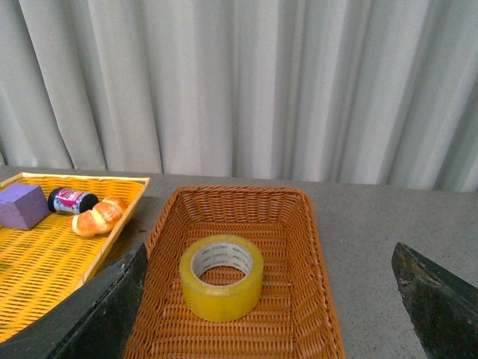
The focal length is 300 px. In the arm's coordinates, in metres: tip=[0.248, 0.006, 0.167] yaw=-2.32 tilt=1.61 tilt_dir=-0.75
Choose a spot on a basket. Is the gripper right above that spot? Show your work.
Basket: at (302, 262)
Going straight down, the gripper lands: below the image
Error right in the image: about 0.074 m
Error up in the image: about 0.245 m
Image right, in the arm's axes = (cos(yaw), sin(yaw)) = (cos(-2.32), sin(-2.32)) = (-0.681, -0.732)
Image up, in the arm's axes = (-sin(yaw), cos(yaw)) = (0.732, -0.681)
Move = error right * image right + error up * image up = 0.074 * (-0.681, -0.732) + 0.245 * (0.732, -0.681) = (0.129, -0.221) m
Goal = tip + move = (0.248, 0.006) + (0.129, -0.221) = (0.377, -0.215) m
Length of the move = sqrt(0.129^2 + (-0.221)^2) = 0.256 m
Lined up (within 0.02 m)? 0.256 >= 0.02, so no
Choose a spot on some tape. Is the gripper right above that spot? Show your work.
Tape: at (222, 277)
Going straight down, the gripper lands: below the image
Error right in the image: about -0.041 m
Error up in the image: about 0.244 m
Image right, in the arm's axes = (cos(yaw), sin(yaw)) = (cos(-2.32), sin(-2.32)) = (-0.681, -0.732)
Image up, in the arm's axes = (-sin(yaw), cos(yaw)) = (0.732, -0.681)
Move = error right * image right + error up * image up = -0.041 * (-0.681, -0.732) + 0.244 * (0.732, -0.681) = (0.207, -0.136) m
Goal = tip + move = (0.248, 0.006) + (0.207, -0.136) = (0.455, -0.130) m
Length of the move = sqrt(0.207^2 + (-0.136)^2) = 0.248 m
Lined up (within 0.02 m)? 0.248 >= 0.02, so no
